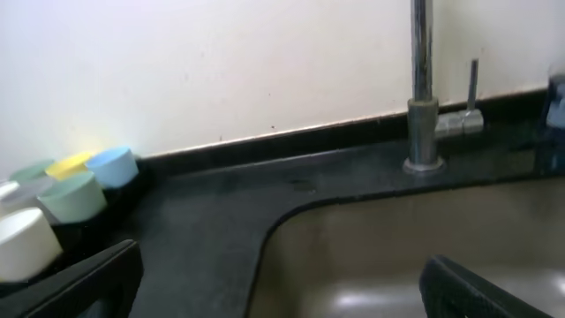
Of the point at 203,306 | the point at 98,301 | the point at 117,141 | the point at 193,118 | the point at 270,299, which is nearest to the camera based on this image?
the point at 98,301

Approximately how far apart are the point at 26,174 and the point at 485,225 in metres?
0.801

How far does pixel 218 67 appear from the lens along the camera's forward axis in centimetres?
48.7

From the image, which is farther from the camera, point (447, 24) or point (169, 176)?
point (169, 176)

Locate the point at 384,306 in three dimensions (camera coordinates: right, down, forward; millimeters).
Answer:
(161, 225, 447)

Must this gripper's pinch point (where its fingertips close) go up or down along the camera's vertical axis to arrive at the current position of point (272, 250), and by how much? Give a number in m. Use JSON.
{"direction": "down", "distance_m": 0.083}

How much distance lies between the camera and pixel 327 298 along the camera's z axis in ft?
1.510

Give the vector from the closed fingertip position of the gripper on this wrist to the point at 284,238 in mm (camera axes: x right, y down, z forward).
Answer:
(4, 74, 296)

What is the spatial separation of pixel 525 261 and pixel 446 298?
1.512ft

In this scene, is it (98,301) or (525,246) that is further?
(525,246)

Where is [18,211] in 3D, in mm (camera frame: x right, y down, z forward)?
(-394, 75, 430)

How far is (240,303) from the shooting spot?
285 mm

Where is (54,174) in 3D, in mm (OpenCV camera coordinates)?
(-396, 23, 500)

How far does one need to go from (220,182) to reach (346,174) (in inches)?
8.90

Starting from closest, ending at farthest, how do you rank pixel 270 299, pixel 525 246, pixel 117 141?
1. pixel 270 299
2. pixel 525 246
3. pixel 117 141

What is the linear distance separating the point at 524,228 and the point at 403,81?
0.893 ft

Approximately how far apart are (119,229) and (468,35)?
24.55 inches

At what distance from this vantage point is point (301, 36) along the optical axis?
1.494 ft

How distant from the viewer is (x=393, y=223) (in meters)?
0.410

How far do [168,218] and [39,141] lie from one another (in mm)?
365

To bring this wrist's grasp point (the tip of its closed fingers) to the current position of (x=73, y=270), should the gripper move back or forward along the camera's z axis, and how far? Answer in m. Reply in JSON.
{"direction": "back", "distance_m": 0.028}

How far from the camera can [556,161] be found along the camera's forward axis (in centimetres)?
37.0

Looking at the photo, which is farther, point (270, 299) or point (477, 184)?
point (477, 184)

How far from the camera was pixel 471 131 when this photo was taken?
15.22 inches

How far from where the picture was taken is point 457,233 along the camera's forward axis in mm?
408

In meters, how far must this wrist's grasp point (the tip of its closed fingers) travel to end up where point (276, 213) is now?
0.311

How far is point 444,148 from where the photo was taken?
455 millimetres
